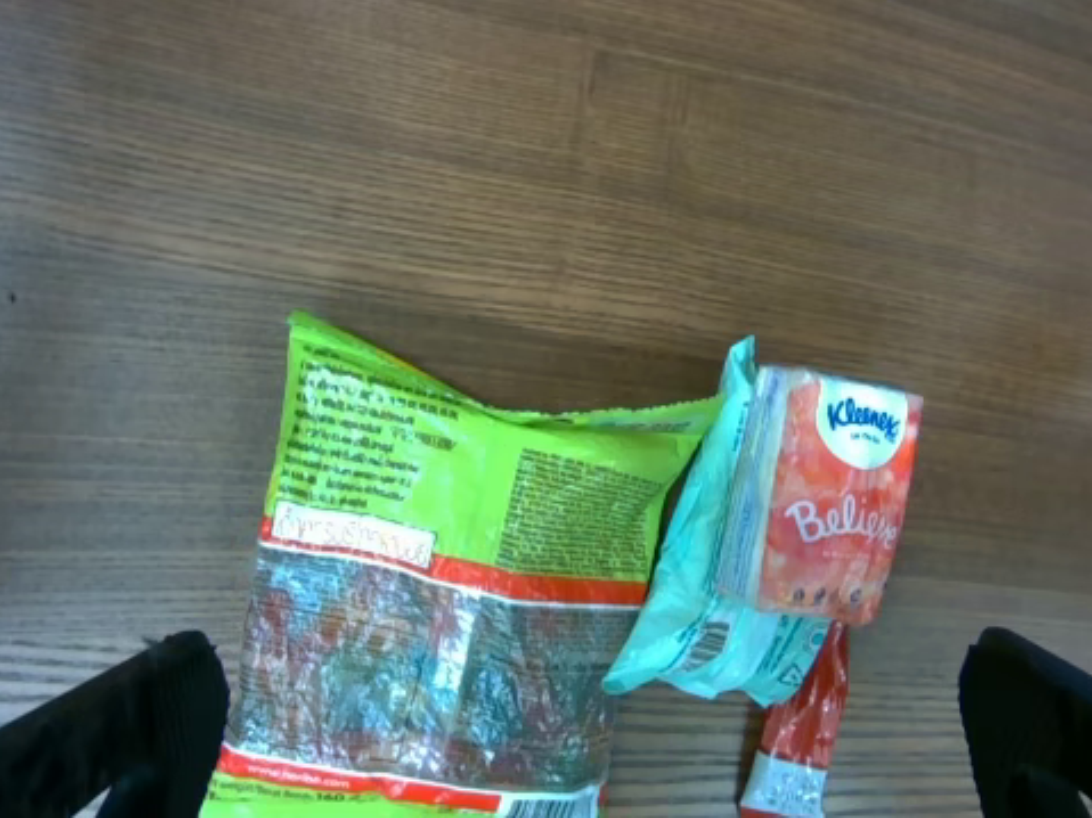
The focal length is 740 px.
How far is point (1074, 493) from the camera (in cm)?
33.2
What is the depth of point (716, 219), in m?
0.280
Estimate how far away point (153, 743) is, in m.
0.080
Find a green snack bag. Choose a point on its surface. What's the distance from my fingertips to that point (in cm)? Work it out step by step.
Where the fingertips would meet: pixel (591, 671), depth ≈ 9.5 cm
Green snack bag: pixel (461, 520), depth ≈ 23.0 cm
Ahead = object depth - fingertip depth = 23.0 - 9.5 = 13.5 cm
Right of the fingertips ≈ -4.2 cm
Down from the fingertips ≈ 0.1 cm
Straight-line distance = sqrt(ahead^2 + right^2 + down^2) = sqrt(13.5^2 + (-4.2)^2 + 0.1^2) = 14.1 cm
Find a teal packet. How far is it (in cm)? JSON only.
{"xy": [710, 645], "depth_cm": 24.7}
